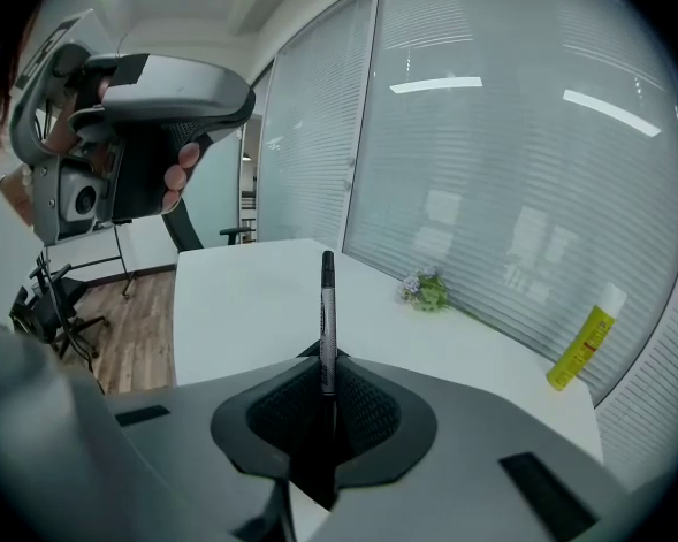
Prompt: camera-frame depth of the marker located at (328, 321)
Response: About 11.2 cm

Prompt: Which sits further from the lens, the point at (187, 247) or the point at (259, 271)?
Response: The point at (187, 247)

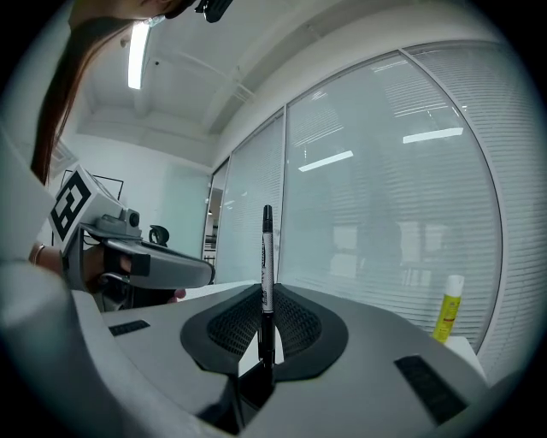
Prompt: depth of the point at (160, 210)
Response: About 177.1 cm

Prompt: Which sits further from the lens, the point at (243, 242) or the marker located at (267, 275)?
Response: The point at (243, 242)

